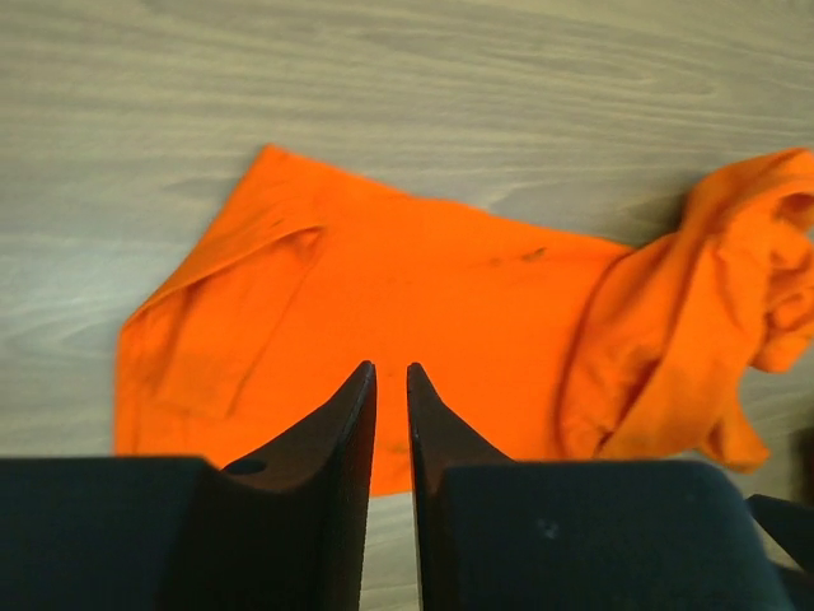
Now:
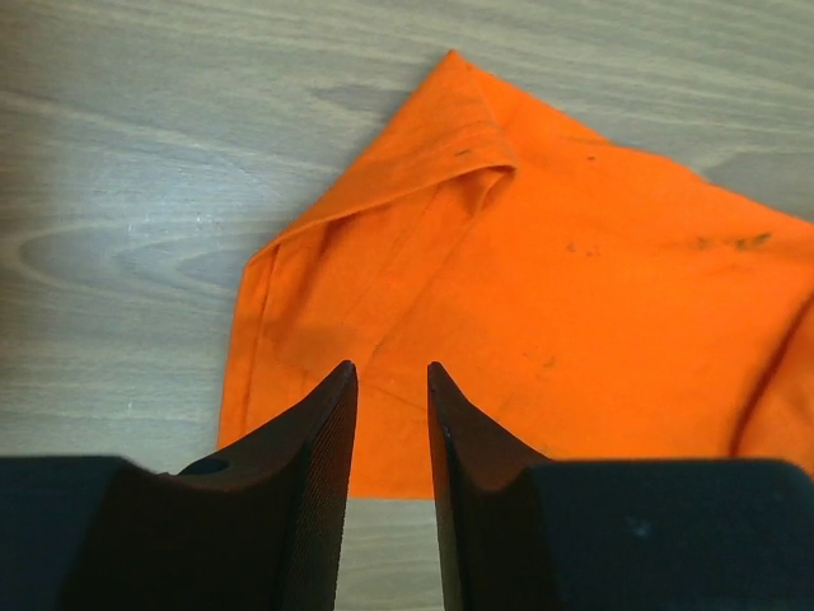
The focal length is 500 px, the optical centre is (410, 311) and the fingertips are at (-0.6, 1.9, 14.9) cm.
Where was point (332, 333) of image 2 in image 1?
[202, 375]
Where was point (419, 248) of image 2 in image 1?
[262, 298]
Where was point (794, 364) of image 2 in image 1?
[587, 344]
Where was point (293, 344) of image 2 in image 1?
[170, 389]
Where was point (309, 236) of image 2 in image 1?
[172, 299]
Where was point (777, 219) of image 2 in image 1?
[549, 235]
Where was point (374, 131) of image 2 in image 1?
[214, 212]
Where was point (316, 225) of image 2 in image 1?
[176, 291]
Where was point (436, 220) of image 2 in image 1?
[273, 275]
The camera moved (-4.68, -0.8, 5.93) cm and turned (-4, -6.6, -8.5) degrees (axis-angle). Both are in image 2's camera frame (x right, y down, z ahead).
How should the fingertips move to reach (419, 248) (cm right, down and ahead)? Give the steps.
In image 1: (262, 298)
Lens distortion: small
Corrected for the turn = (262, 298) rotated by (4, 6.6, 8.5) degrees = (328, 247)
Parallax in x = 328 − 419 = -91 px
Pixels from centre = 328 − 410 = -82 px
Depth = (focal length × move right − pixels from centre × move ahead) / parallax = (500 × (-4.68) − (-82) × 5.93) / (-91) = (-2340 − (-486.26)) / (-91) = -1853.74 / (-91) = 20.4 cm
Right of the camera = (x − centre x) × depth / focal length = (419 − 410) × 20.4 / 500 = 0.4 cm
Down from the camera = (y − centre y) × depth / focal length = (248 − 311) × 20.4 / 500 = -2.6 cm
From the fingertips = (right, down, depth) − fingertips = (0.4, -2.6, 20.4) − (-0.6, 1.9, 14.9) = (1.0, -4.5, 5.5) cm
Between the fingers? no
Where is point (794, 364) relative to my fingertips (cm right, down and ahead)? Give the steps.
In image 1: (587, 344)
Lens distortion: small
Corrected for the turn = (587, 344) rotated by (4, 6.6, 8.5) degrees = (649, 341)
Parallax in x = 649 − 794 = -145 px
Pixels from centre = 649 − 410 = 239 px
Depth = (focal length × move right − pixels from centre × move ahead) / parallax = (500 × (-4.68) − 239 × 5.93) / (-145) = (-2340 − 1417.27) / (-145) = -3757.27 / (-145) = 25.9 cm
Right of the camera ≈ 20.2 cm
Down from the camera ≈ 2.8 cm
From the fingertips = (right, down, depth) − fingertips = (20.2, 2.8, 25.9) − (-0.6, 1.9, 14.9) = (20.8, 0.9, 11.0) cm
Between the fingers? no
